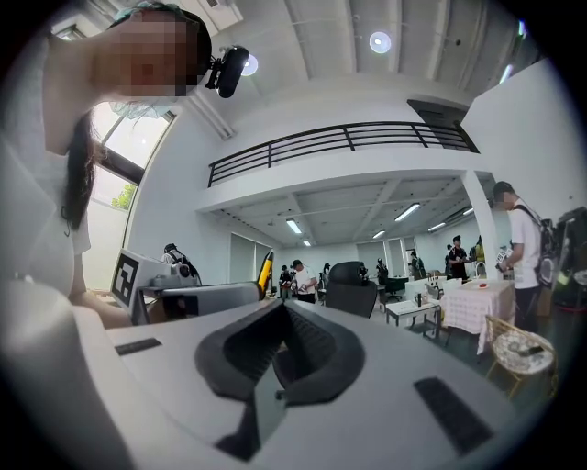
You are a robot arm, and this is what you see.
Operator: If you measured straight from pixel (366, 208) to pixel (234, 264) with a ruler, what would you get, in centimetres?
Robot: I'd say 382 cm.
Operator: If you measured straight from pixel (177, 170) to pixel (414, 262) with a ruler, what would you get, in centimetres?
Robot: I'd say 690 cm.
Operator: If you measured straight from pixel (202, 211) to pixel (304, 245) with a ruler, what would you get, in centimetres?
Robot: I'd say 333 cm.
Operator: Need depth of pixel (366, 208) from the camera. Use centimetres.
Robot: 332 cm, roughly.
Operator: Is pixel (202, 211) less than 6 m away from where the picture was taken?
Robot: Yep.
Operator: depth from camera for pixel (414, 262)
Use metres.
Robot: 3.72 m.
